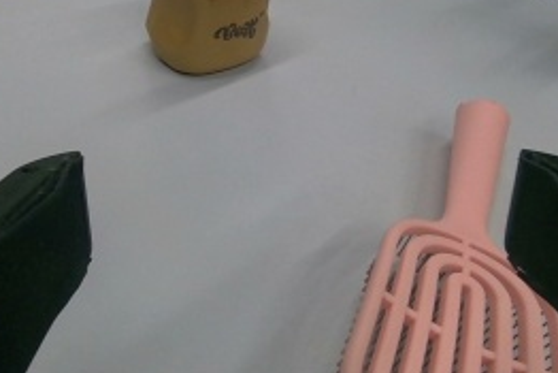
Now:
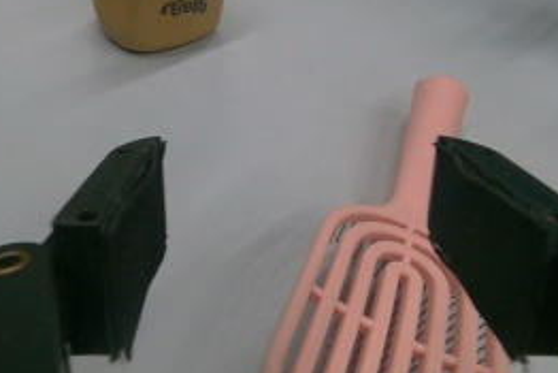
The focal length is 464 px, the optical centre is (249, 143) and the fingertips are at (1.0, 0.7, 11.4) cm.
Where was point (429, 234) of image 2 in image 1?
[500, 253]
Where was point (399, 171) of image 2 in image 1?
[448, 189]
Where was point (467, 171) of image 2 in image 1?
out of view
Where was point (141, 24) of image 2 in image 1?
[195, 47]
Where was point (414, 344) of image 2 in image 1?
[482, 350]
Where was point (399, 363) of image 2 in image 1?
[470, 368]
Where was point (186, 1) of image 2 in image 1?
[238, 26]
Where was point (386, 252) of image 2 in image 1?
[446, 264]
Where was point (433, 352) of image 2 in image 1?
[502, 359]
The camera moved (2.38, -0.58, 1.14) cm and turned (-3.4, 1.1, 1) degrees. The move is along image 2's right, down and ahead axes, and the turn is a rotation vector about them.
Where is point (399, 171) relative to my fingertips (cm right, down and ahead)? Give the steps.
In image 1: (448, 189)
Lens distortion: small
With the camera's turn undone = (448, 189) rotated by (3.4, -1.1, -1) degrees = (437, 158)
Shift in x = 437 − 399 = 38 px
Pixels from centre = 437 − 249 = 188 px
Depth = (focal length × move right − pixels from centre × move ahead) ÷ shift = (464 × 2.38 − 188 × 1.14) ÷ 38 = (1104.32 − 214.32) ÷ 38 = 890 ÷ 38 = 23.4 cm
Right of the camera = (x − centre x) × depth ÷ focal length = (399 − 249) × 23.4 ÷ 464 = 7.6 cm
Down from the camera = (y − centre y) × depth ÷ focal length = (171 − 143) × 23.4 ÷ 464 = 1.4 cm
Offset = (right, down, depth) − fingertips = (7.6, 1.4, 23.4) − (1.0, 0.7, 11.4) = (6.6, 0.7, 12.0) cm
Between the fingers? no
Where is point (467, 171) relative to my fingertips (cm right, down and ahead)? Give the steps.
In image 1: out of view, so can't triangulate
Depth by eye ≈ 8.6 cm
Right of the camera = (x − centre x) × depth ÷ focal length = (467 − 249) × 8.6 ÷ 464 = 4.0 cm
Down from the camera = (y − centre y) × depth ÷ focal length = (171 − 143) × 8.6 ÷ 464 = 0.5 cm
Offset = (right, down, depth) − fingertips = (4.0, 0.5, 8.6) − (1.0, 0.7, 11.4) = (3.0, -0.2, -2.8) cm
Between the fingers? maybe
